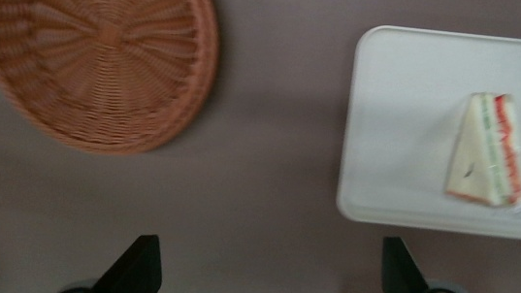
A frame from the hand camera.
| sideways and up-down gripper shift to the basket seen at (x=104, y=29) (centimeters) | left 23.7; up 11.3 |
| end effector approach offset of the basket (centimeters) | 33.6 |
